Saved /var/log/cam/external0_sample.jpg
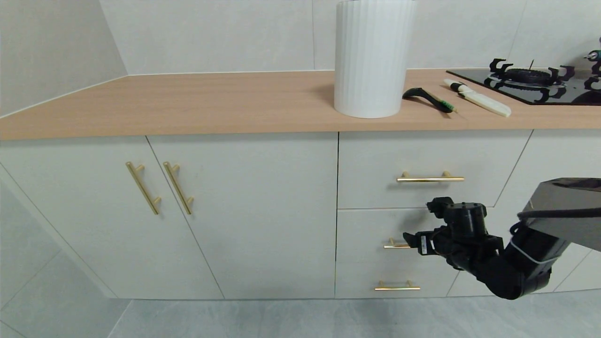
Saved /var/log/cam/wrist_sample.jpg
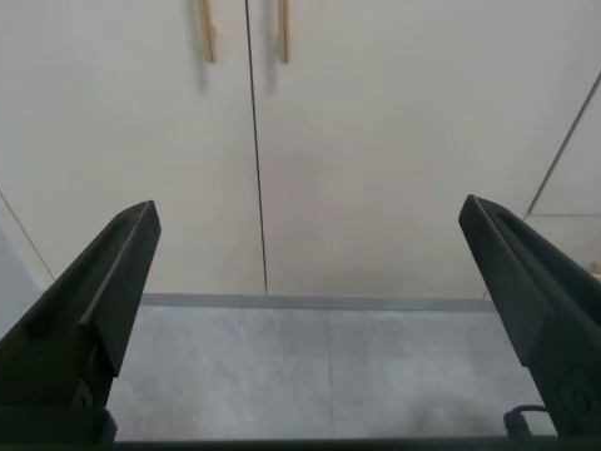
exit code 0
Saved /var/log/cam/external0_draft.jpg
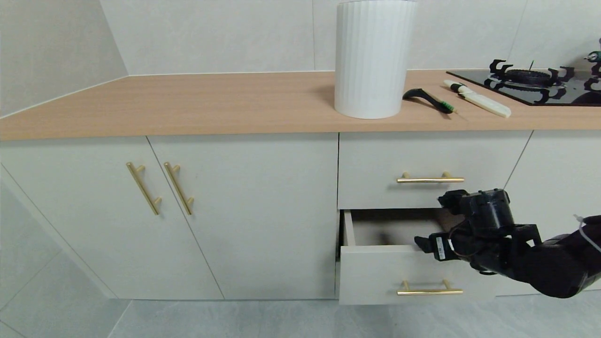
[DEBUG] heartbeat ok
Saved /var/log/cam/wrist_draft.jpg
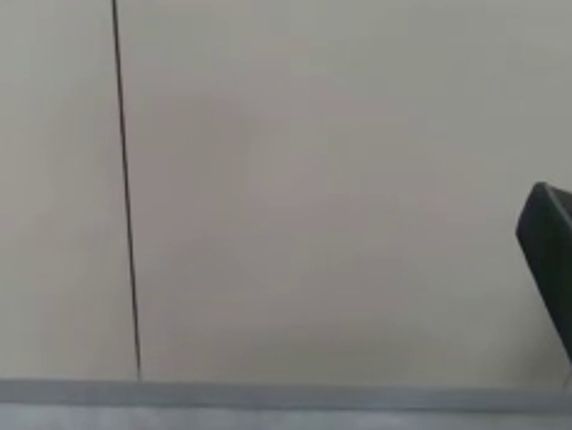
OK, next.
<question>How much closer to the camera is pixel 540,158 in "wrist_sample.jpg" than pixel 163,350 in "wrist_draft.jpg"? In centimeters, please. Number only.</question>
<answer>14.2</answer>
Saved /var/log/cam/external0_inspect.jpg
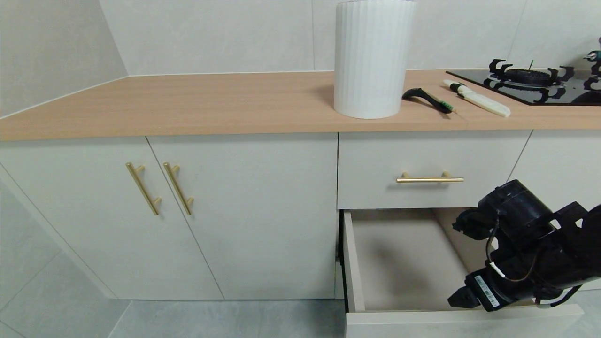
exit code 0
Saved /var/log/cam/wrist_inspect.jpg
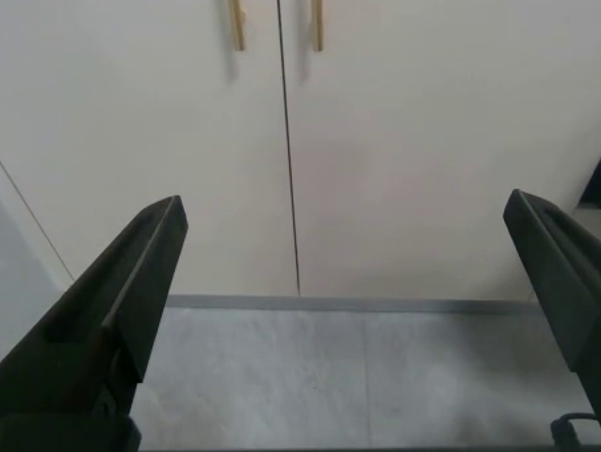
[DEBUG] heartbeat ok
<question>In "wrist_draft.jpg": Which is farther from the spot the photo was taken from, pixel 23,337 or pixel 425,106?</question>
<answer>pixel 23,337</answer>
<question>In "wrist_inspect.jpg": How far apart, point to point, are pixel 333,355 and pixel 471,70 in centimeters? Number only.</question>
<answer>50.5</answer>
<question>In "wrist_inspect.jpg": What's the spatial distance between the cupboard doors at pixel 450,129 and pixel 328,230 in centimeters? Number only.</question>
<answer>21.8</answer>
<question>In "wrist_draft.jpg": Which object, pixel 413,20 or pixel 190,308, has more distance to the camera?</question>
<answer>pixel 190,308</answer>
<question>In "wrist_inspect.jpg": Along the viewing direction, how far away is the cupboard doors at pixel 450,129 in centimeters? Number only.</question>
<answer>50.4</answer>
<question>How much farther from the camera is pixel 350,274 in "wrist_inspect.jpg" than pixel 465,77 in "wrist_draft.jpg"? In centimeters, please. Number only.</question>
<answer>15.1</answer>
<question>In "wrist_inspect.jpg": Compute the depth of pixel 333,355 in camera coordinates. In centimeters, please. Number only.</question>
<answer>75.2</answer>
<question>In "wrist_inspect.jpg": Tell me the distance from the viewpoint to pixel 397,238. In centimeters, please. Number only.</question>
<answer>63.1</answer>
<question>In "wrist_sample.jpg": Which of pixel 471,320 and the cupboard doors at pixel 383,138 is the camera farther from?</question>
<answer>pixel 471,320</answer>
